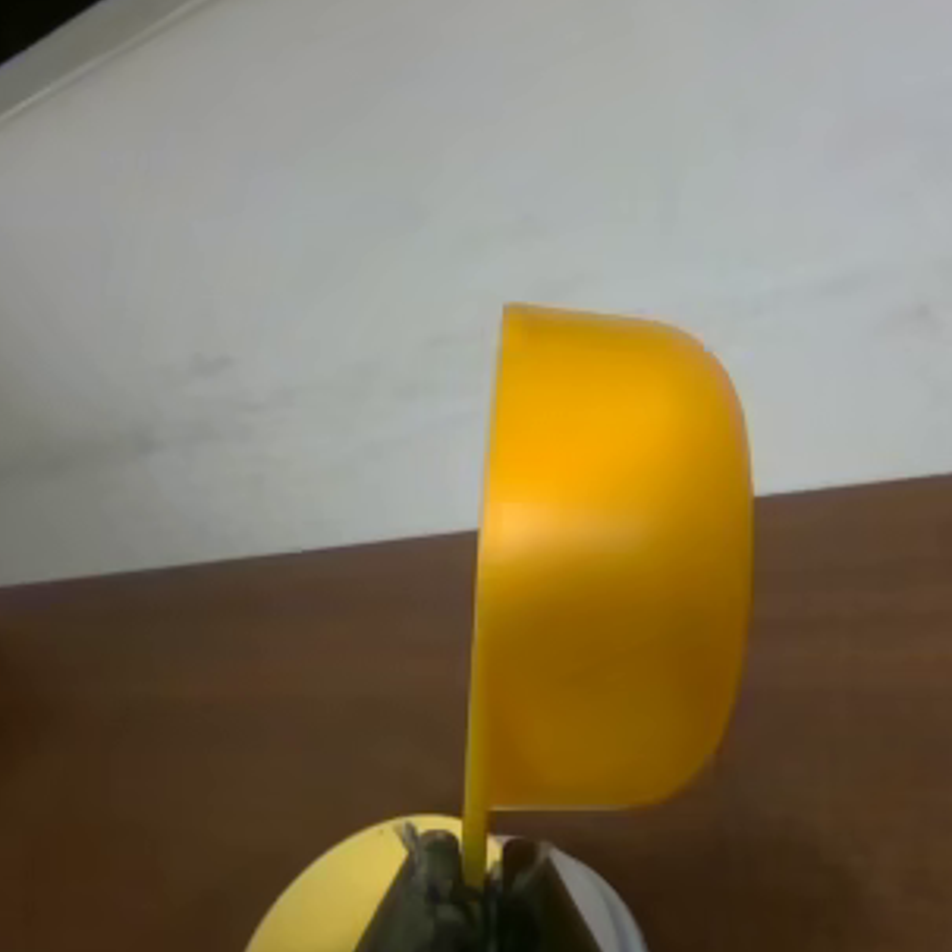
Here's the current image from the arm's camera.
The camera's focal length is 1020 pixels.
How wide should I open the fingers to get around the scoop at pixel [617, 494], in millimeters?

I'd put it at 26 mm.

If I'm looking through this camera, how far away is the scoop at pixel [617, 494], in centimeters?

About 9.4 cm.

